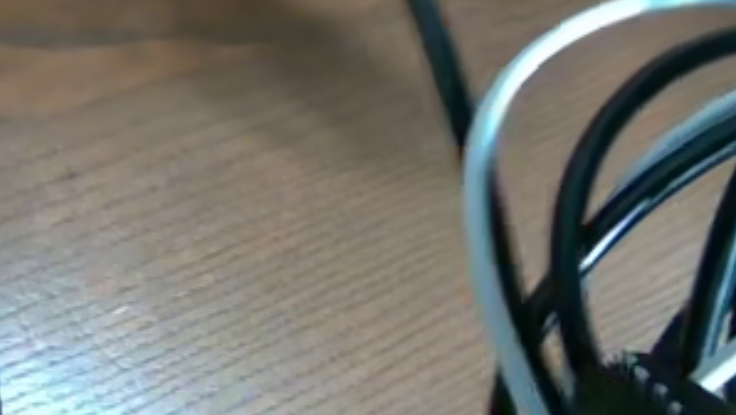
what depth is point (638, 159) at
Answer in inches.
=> around 11.3 inches
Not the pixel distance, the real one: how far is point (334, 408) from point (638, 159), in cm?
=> around 13.7 centimeters
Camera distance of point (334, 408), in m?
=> around 0.234 meters
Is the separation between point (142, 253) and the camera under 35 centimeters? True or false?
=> true
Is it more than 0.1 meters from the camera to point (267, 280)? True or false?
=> true
